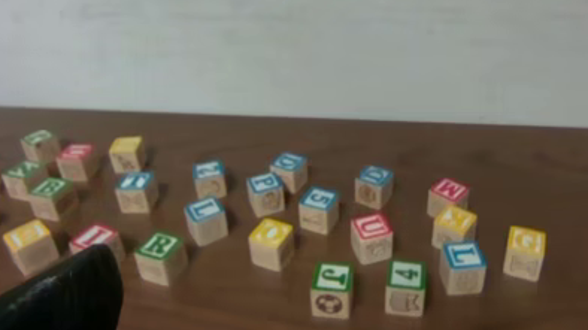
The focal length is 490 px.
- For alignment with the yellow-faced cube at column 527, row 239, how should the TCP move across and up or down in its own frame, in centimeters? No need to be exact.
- Right by 15 cm; down by 20 cm.
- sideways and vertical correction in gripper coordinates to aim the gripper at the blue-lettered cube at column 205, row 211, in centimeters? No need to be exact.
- Left by 14 cm; down by 20 cm.
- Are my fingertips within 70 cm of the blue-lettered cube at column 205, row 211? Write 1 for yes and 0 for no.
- 1
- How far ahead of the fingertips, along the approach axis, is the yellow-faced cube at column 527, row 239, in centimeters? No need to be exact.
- Approx. 26 cm.
